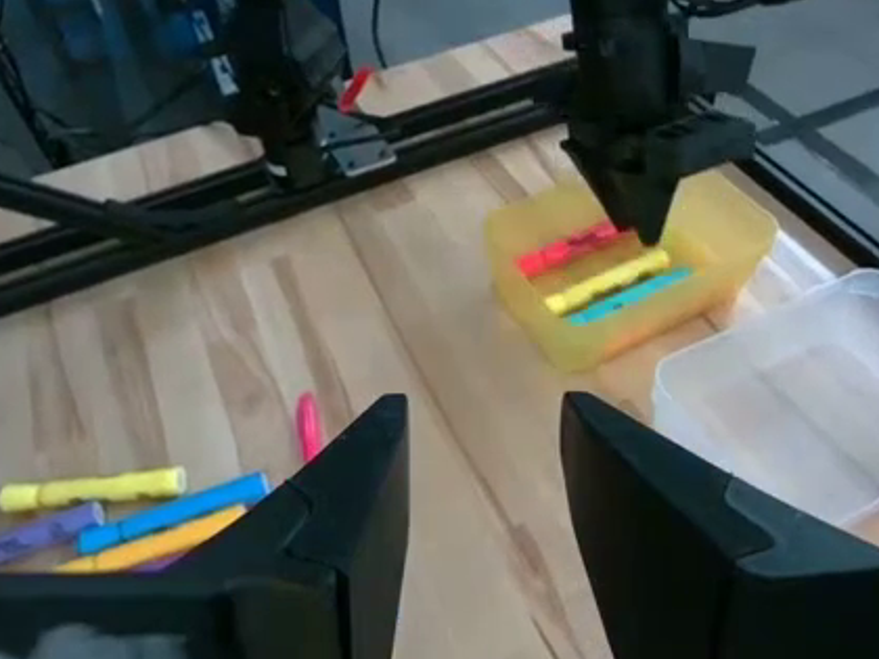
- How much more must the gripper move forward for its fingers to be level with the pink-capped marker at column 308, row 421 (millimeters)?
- It's 322 millimeters.
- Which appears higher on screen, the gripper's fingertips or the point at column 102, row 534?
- In the image, the gripper's fingertips appear higher than the point at column 102, row 534.
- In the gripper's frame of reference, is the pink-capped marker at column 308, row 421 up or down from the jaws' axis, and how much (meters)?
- It's 0.181 meters down.
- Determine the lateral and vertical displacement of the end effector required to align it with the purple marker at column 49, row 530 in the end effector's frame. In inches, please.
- Move 10.0 inches left and 8.8 inches down.
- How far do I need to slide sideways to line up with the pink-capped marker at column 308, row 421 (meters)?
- Should be 0.097 meters left.
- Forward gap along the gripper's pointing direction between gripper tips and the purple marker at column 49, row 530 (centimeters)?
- About 25.8 centimeters.
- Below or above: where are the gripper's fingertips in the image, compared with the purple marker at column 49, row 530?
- In the image, the gripper's fingertips are above the purple marker at column 49, row 530.
